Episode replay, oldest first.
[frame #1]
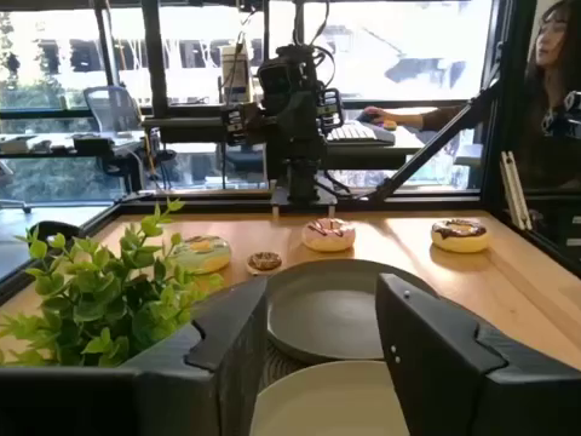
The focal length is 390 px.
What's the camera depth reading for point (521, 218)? ~27.5 inches
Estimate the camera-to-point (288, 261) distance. ~22.9 inches
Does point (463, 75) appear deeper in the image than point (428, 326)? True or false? true
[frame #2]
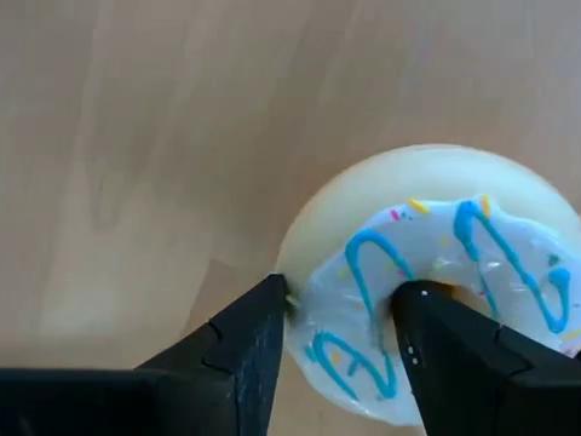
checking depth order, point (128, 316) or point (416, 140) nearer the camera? point (416, 140)
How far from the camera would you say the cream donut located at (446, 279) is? ~3.7 inches
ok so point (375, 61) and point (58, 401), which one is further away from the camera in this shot point (375, 61)
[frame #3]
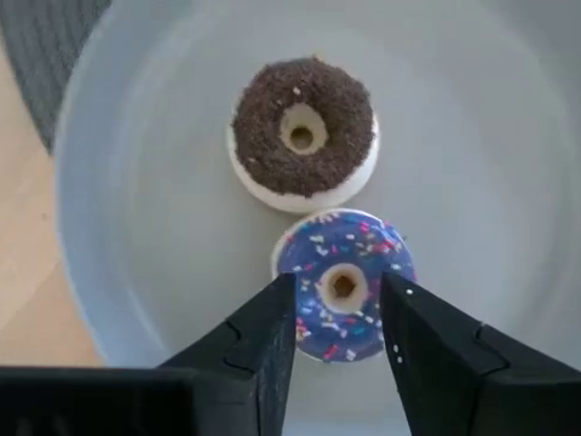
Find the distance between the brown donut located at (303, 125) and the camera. ~4.8 inches
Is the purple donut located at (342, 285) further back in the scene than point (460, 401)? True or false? true
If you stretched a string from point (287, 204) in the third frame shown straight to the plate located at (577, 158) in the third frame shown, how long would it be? ~4.6 inches
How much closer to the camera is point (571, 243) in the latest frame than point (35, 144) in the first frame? 70.7 inches
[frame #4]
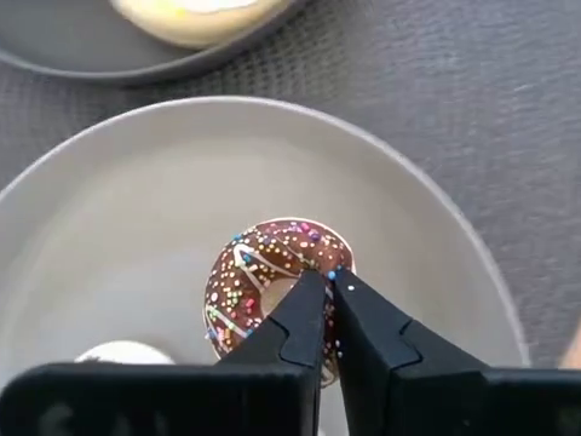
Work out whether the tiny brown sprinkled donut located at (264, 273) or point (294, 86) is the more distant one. point (294, 86)
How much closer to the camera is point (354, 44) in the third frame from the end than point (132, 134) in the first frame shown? 88.3 inches
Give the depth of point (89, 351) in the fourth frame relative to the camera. ~5.7 inches
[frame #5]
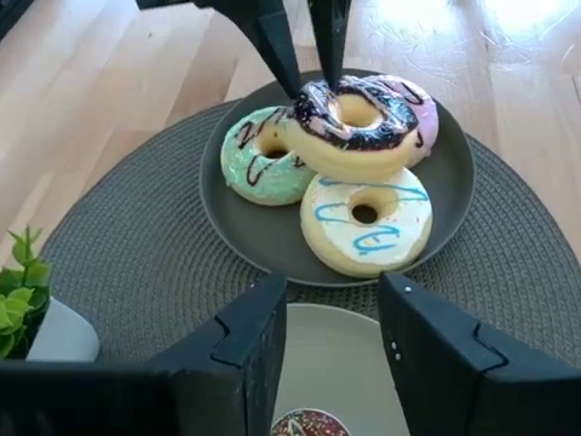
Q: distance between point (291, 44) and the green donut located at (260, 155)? ~3.1 inches
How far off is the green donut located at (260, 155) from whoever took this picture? ~11.4 inches
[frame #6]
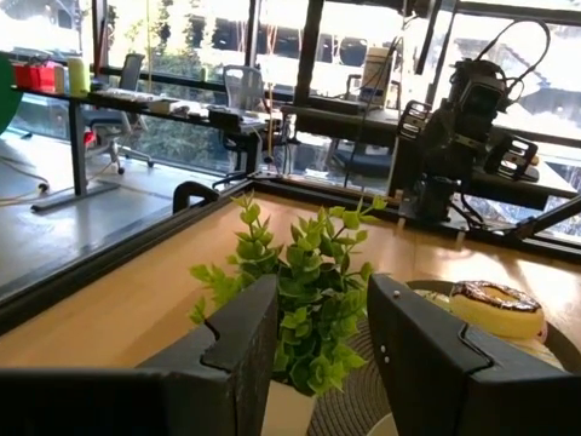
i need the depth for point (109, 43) ~141.2 inches
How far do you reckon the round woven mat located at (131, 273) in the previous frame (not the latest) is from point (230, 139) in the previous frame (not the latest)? ~4.8 inches
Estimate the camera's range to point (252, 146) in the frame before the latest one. ~11.6 inches
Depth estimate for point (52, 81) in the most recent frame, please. ~91.0 inches
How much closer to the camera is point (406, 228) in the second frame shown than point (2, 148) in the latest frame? 154.3 inches
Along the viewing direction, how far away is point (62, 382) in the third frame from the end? ~1.3 inches
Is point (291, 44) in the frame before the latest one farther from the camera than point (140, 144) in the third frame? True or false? true
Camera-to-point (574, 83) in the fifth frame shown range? ~14.1 inches
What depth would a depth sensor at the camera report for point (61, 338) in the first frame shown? ~8.5 inches
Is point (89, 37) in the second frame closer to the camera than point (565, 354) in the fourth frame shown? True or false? true
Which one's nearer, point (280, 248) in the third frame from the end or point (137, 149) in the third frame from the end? point (280, 248) in the third frame from the end
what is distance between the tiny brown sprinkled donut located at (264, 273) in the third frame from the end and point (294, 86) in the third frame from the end ~3.4 inches
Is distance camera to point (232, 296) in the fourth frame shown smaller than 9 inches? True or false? true
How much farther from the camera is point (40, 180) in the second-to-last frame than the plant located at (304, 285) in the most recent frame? 4.4 inches
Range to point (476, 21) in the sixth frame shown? ~110.4 inches
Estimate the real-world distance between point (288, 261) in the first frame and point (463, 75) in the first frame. ~128.2 inches
